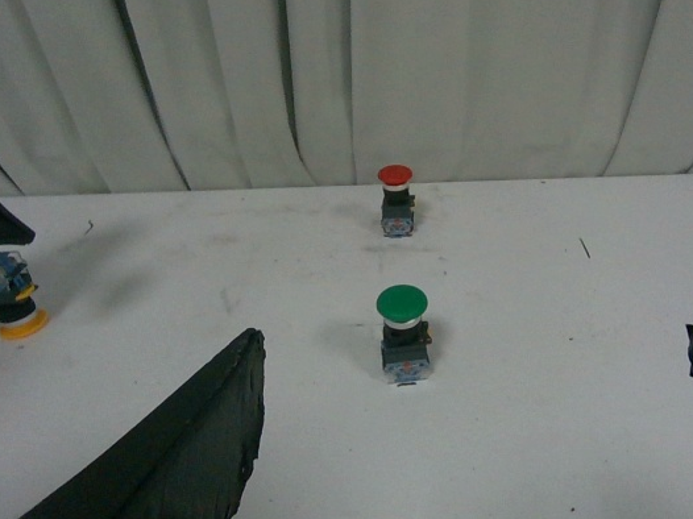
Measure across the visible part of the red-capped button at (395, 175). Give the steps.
Physical span ~ 3.6 cm
Endpoints: (378, 175), (411, 175)
Span in pixels = 411 - 378 = 33 px
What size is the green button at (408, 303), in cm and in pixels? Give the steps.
Physical span ~ 3.7 cm
Endpoints: (377, 303), (427, 303)
Span in pixels = 427 - 377 = 50 px
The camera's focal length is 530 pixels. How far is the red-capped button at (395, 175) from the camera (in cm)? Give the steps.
Depth = focal length * physical span / span in pixels = 530 * 3.6 / 33 = 57.8 cm
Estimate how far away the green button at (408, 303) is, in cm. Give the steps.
Depth = focal length * physical span / span in pixels = 530 * 3.7 / 50 = 39.2 cm
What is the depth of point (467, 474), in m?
0.35
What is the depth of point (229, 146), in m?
0.67
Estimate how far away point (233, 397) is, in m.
0.09
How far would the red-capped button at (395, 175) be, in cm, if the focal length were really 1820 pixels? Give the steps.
Depth = focal length * physical span / span in pixels = 1820 * 3.6 / 33 = 198.5 cm
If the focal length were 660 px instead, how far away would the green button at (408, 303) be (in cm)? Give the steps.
Depth = focal length * physical span / span in pixels = 660 * 3.7 / 50 = 48.8 cm
